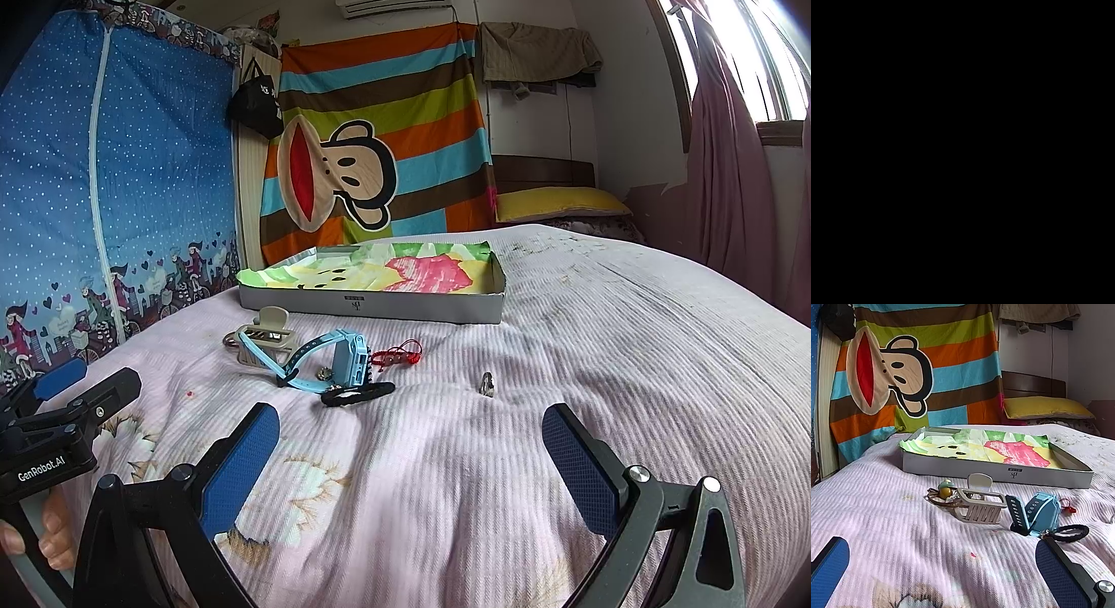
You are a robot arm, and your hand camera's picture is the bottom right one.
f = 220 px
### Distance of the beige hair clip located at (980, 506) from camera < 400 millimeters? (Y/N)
Y

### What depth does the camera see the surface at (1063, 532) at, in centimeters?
The depth is 25.4 centimeters.

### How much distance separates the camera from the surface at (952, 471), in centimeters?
That's 35.0 centimeters.

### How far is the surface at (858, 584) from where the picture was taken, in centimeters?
12.1 centimeters.

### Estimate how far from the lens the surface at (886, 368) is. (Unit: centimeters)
It's 144.6 centimeters away.

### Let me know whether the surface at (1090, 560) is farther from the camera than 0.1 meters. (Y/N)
Y

